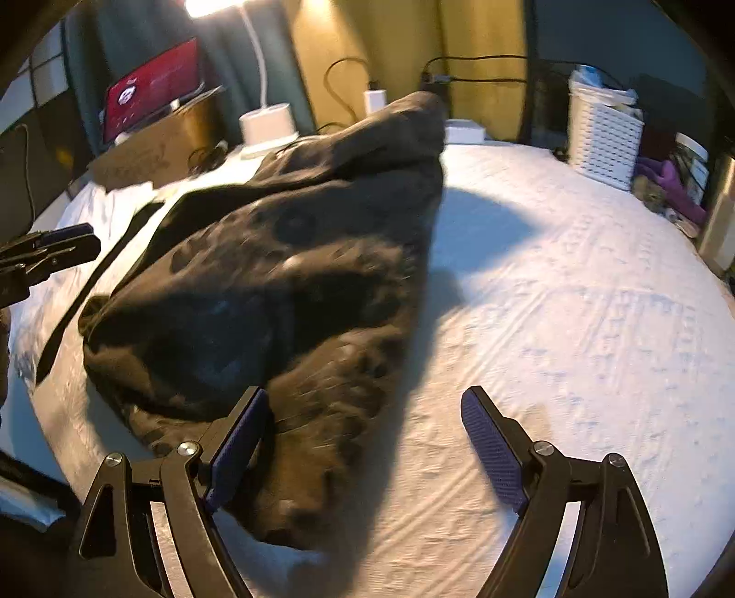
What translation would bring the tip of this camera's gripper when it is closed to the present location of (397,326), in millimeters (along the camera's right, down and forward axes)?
(14, -30, 9)

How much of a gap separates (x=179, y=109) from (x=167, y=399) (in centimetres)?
48.4

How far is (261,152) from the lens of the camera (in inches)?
15.54

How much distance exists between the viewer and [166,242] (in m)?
0.16

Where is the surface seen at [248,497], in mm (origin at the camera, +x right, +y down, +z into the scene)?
(-45, 70, 85)

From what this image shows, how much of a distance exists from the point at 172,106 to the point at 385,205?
46.6 cm

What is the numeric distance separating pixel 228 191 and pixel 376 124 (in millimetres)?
109

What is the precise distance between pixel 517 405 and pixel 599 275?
5.30 inches

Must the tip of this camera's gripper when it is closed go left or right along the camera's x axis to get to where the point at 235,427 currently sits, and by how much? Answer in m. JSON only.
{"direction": "left", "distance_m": 0.044}

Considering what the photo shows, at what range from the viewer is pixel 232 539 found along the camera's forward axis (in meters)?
0.09

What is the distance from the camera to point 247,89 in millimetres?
368

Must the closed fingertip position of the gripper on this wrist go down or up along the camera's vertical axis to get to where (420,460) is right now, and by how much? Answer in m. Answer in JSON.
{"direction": "down", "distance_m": 0.027}

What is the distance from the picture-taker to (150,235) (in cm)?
28.2

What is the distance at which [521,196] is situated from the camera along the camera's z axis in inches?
9.42

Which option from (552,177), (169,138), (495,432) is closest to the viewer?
(495,432)

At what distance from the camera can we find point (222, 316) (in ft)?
0.42

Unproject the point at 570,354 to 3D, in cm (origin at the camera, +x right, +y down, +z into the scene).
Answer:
(11.6, 2.3, 12.9)

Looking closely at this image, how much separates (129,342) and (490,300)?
0.21m

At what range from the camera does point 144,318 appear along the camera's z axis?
0.12 m

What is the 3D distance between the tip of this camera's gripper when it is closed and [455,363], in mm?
47

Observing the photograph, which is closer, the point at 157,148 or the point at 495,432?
the point at 495,432

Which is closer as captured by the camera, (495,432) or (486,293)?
(495,432)

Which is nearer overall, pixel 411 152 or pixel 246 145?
pixel 411 152

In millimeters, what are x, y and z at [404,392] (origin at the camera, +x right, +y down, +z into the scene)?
(19, 38, 132)

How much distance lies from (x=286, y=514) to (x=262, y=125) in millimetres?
530

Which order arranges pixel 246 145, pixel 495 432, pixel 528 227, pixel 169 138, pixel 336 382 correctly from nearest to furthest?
pixel 495 432, pixel 336 382, pixel 528 227, pixel 169 138, pixel 246 145

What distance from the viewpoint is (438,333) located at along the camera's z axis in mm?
151
